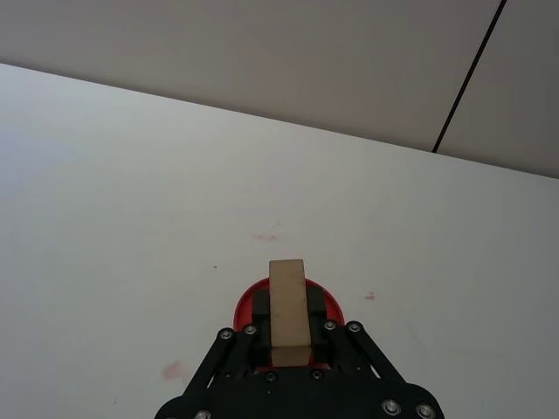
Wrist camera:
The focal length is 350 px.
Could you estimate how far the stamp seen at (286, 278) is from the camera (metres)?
0.167 m
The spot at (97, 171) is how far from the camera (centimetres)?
30.4 cm
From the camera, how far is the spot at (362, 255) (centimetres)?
26.2 cm
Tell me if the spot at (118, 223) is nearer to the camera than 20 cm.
no
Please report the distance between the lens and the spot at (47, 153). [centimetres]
31.4 cm
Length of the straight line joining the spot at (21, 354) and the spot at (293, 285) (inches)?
5.9 in
